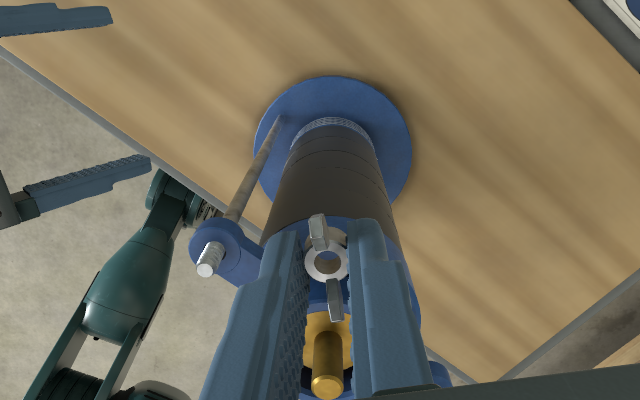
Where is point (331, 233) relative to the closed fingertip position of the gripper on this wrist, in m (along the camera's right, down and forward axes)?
(0.001, -0.006, -0.005)

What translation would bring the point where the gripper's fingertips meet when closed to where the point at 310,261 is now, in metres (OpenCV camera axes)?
(-0.006, 0.003, -0.007)

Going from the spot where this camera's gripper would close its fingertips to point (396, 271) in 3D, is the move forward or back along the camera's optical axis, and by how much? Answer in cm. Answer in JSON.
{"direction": "back", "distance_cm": 3.9}

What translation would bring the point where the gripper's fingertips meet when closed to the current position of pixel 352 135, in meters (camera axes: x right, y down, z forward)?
(0.023, -0.068, 0.207)

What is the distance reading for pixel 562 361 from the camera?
1536 millimetres

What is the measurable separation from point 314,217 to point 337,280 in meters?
0.026

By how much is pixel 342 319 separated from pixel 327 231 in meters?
0.028

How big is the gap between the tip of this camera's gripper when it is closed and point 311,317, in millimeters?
48

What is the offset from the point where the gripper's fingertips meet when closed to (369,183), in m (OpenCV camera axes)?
(0.027, -0.027, 0.119)

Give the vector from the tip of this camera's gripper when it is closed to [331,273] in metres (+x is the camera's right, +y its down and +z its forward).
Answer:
(0.001, 0.007, -0.005)

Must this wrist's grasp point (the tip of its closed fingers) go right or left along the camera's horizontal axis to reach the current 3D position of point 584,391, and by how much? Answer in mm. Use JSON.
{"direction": "right", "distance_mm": 30}

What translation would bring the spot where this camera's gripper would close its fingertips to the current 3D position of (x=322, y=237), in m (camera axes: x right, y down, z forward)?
(-0.002, -0.006, -0.022)

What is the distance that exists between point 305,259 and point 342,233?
1.5 centimetres

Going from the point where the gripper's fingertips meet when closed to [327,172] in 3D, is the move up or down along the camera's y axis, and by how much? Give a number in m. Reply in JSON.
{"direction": "up", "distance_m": 0.033}

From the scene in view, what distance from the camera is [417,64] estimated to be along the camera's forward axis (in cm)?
40.3

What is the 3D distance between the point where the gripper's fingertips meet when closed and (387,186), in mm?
292

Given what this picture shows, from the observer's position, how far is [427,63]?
0.403 m

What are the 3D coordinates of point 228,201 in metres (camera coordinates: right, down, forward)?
(-0.093, 0.002, 0.460)

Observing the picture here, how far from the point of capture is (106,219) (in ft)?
4.531

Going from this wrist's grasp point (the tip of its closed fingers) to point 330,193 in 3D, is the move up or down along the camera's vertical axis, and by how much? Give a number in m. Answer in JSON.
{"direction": "up", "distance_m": 0.021}
